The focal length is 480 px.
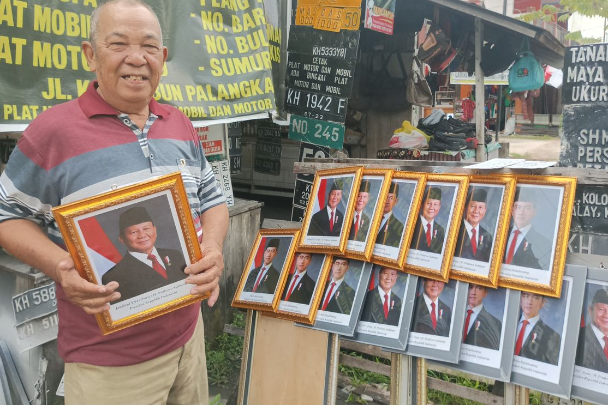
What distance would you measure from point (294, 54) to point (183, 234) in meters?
3.34

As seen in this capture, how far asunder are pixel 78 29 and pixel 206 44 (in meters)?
0.99

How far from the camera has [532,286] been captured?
200cm

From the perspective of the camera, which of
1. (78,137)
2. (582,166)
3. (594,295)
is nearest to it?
(78,137)

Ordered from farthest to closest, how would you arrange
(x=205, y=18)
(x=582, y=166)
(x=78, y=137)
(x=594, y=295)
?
1. (x=205, y=18)
2. (x=582, y=166)
3. (x=594, y=295)
4. (x=78, y=137)

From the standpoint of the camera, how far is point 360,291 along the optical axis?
2.38 meters

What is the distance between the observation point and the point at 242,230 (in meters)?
4.43

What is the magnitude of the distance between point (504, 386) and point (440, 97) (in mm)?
12751

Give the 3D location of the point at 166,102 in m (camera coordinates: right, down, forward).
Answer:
(-0.89, -0.65, 3.08)

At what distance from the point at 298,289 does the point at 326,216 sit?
1.38 ft

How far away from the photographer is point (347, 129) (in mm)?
7804

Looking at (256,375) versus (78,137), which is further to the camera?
(256,375)

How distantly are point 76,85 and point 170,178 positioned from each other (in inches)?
56.9

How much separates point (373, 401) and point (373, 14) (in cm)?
357

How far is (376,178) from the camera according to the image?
2.49 m

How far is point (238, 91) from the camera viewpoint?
144 inches

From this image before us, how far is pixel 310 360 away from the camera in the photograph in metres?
2.51

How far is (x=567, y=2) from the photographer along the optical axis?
11.8 metres

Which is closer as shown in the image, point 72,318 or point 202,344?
point 72,318

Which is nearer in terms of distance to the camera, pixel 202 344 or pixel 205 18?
pixel 202 344

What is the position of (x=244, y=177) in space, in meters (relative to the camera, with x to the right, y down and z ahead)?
(-1.10, -0.45, 8.79)

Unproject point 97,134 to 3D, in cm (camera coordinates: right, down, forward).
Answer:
(-72, -24, 165)

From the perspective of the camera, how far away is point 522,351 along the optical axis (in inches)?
79.2
